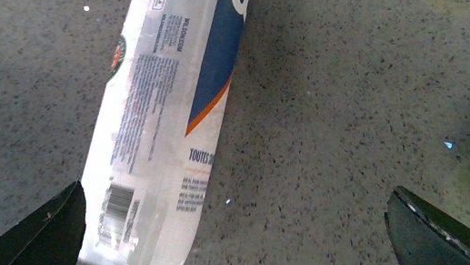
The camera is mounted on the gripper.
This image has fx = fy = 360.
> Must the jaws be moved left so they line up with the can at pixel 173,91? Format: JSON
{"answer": true}
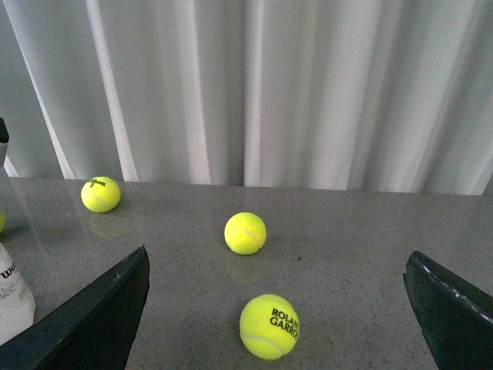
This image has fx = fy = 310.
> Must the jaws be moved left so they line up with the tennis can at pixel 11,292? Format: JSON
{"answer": true}
